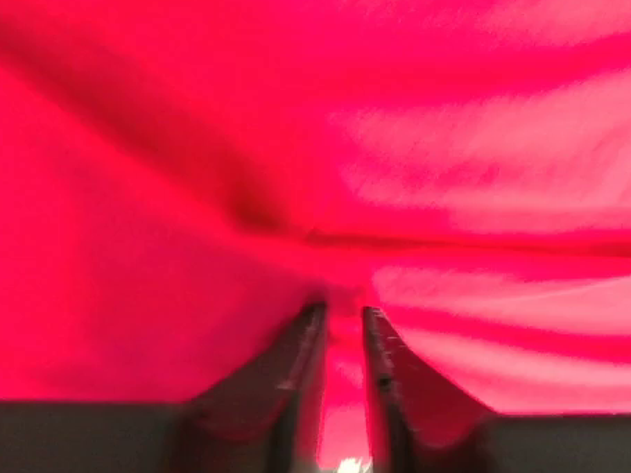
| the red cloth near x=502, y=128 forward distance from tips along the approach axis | 3 cm. |
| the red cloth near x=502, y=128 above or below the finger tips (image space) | Above. |
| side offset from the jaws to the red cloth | Right by 4 cm. |
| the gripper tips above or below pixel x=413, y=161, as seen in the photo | Below. |
